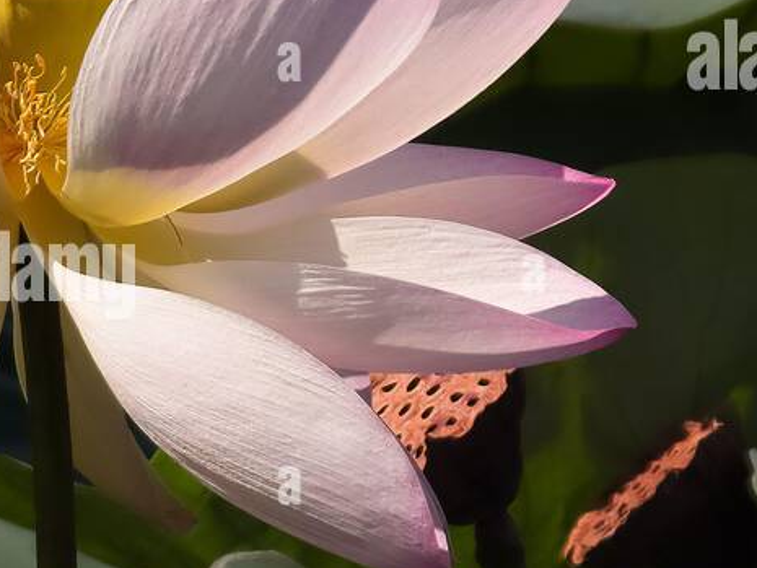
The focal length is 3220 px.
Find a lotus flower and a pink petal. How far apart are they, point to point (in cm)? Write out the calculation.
Lotus flower: at (61, 134), depth ~ 67.8 cm
Pink petal: at (407, 293), depth ~ 64.9 cm
Offset in the image plane ~ 7.8 cm
Depth offset = 67.8 - 64.9 = 2.9 cm
Straight-line distance = sqrt(offset in the image plane**2 + depth offset**2) = sqrt(7.8**2 + 2.9**2) = 8.3 cm
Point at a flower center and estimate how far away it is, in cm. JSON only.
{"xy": [38, 49], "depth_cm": 68.5}
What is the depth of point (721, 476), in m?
1.015
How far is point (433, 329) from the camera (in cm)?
65.1
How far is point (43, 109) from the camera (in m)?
0.678
